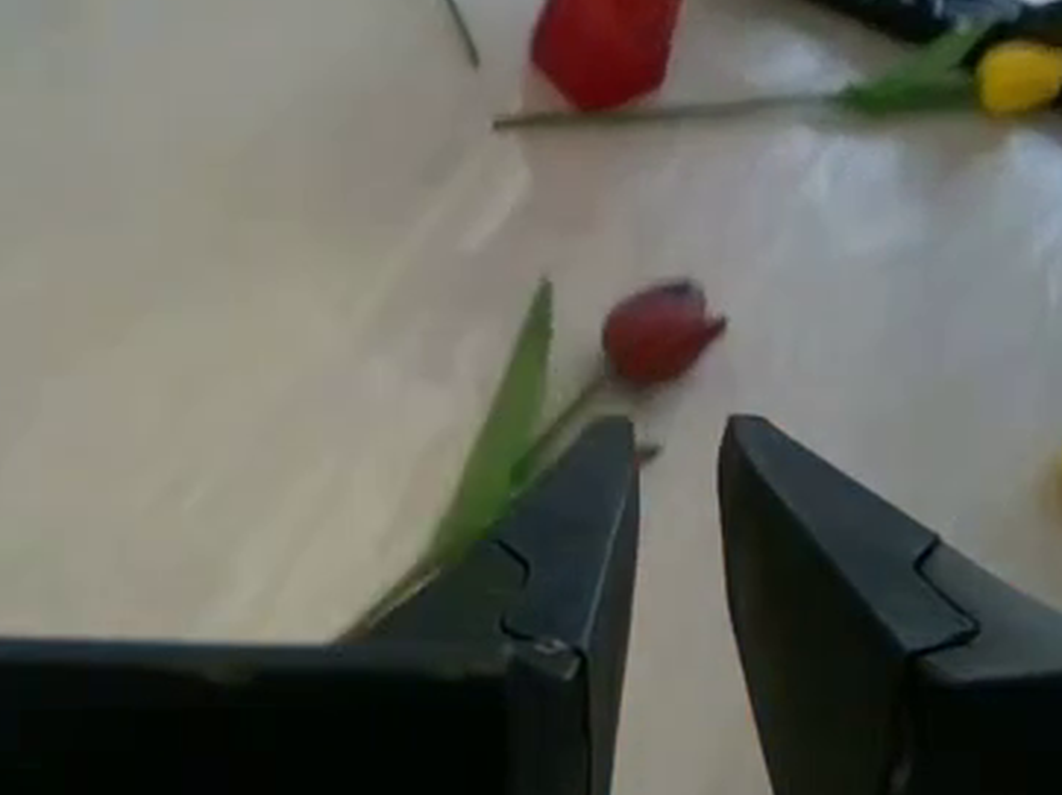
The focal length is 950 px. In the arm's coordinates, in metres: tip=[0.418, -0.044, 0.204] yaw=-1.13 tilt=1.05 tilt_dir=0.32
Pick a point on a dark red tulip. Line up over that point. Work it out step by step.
Dark red tulip: at (658, 330)
Where the gripper would land: below the image
Error right in the image ≈ 0.063 m
Error up in the image ≈ 0.171 m
Image right, in the arm's axes = (cos(yaw), sin(yaw)) = (cos(-1.13), sin(-1.13)) = (0.427, -0.904)
Image up, in the arm's axes = (-sin(yaw), cos(yaw)) = (0.904, 0.427)
Move = error right × image right + error up × image up = 0.063 × (0.427, -0.904) + 0.171 × (0.904, 0.427) = (0.181, 0.016) m
Goal = tip + move = (0.418, -0.044) + (0.181, 0.016) = (0.599, -0.028) m
Length of the move = √(0.181² + 0.016²) = 0.182 m
Lined up to begin with (within 0.02 m)? 0.182 ≥ 0.02, so no
